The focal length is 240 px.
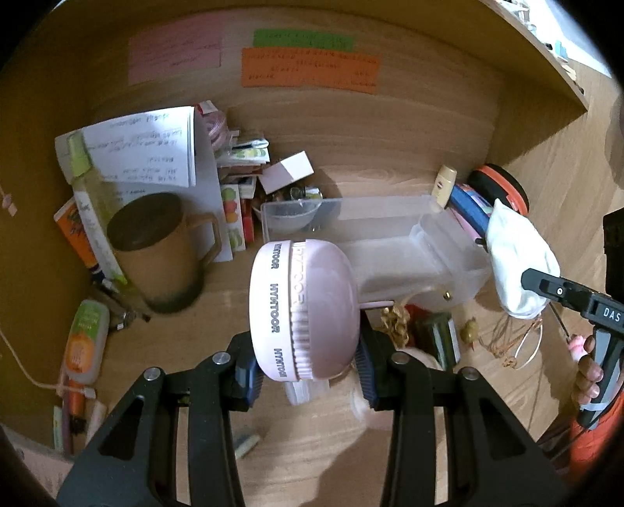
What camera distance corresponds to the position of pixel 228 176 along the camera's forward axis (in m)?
0.240

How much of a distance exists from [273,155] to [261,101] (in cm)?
8.7

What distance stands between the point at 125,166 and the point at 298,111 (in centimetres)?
24.5

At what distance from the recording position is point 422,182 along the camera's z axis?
1.469 ft

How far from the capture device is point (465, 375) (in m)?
0.061

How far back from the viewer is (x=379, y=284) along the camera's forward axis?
291 millimetres

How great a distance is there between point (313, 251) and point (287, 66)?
0.308 metres

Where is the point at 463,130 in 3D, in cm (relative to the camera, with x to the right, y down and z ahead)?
(31.6, -26.7, 37.9)

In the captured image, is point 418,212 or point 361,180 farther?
point 361,180

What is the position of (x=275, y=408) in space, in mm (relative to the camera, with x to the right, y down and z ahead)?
(-32, 130, 176)

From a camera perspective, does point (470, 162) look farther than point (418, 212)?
Yes

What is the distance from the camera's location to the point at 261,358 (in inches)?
2.89

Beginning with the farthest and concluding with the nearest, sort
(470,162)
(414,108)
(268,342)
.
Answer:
1. (470,162)
2. (414,108)
3. (268,342)

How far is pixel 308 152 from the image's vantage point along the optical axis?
0.348 metres

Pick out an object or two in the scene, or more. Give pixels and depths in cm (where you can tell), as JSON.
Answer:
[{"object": "clear plastic bin", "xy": [390, 242]}, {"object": "gold bow", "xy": [396, 318], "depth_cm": 20.1}, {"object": "dark green bottle", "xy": [436, 335], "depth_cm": 17.7}, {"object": "brown mug", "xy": [160, 257], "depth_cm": 17.2}, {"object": "round pink HYMTOOR case", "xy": [304, 310], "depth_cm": 6.9}]

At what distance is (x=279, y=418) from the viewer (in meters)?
0.169

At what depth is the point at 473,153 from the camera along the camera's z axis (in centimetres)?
42.2

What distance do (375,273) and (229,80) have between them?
1.068ft
